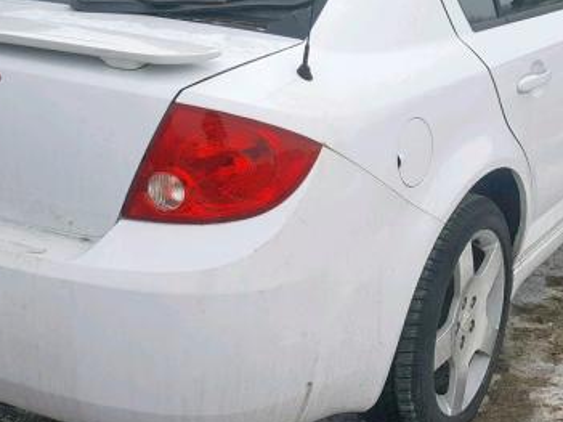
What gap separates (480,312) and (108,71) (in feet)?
4.21

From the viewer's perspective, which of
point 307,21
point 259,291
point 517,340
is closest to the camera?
point 259,291

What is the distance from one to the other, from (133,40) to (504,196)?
125 centimetres

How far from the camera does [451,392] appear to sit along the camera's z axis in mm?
2641

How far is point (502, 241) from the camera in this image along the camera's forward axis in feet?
8.80

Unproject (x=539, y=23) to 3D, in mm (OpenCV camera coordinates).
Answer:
(780, -567, 2903)

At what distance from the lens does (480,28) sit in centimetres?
262

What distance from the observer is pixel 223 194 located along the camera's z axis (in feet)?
6.43

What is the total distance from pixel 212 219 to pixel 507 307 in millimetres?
1210

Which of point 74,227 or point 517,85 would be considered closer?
point 74,227

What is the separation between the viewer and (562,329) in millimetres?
3294

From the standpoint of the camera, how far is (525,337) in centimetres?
324

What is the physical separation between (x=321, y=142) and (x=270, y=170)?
126 millimetres

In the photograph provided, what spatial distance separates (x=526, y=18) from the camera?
2.86 m

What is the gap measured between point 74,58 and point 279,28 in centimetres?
51

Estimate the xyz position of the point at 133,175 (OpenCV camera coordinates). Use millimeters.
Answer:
(-302, -72, 1968)

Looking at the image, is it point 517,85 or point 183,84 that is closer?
point 183,84

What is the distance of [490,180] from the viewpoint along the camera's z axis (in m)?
2.66

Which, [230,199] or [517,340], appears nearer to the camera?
[230,199]

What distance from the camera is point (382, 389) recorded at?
7.77ft

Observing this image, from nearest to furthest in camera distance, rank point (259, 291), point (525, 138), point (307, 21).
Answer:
point (259, 291) < point (307, 21) < point (525, 138)

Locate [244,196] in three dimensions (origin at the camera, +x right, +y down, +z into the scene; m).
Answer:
(-0.08, -0.03, 1.96)

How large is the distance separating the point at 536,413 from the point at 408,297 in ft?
2.63
